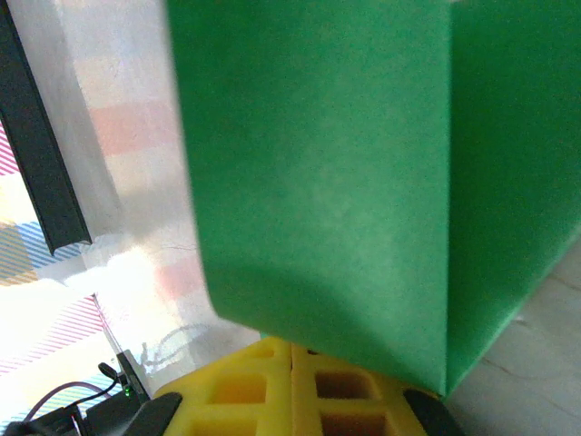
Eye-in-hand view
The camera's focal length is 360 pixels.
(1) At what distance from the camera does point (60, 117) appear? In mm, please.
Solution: About 330 millimetres from the camera.
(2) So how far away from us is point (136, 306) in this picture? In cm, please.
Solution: Maybe 30.0 centimetres.
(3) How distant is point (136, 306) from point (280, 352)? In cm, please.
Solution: I'd say 25.9 centimetres.
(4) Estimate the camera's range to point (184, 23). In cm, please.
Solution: It's about 7.9 centimetres away.
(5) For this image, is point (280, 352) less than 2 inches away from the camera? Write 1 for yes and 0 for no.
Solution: 0
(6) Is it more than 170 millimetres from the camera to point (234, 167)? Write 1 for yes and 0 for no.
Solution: 0
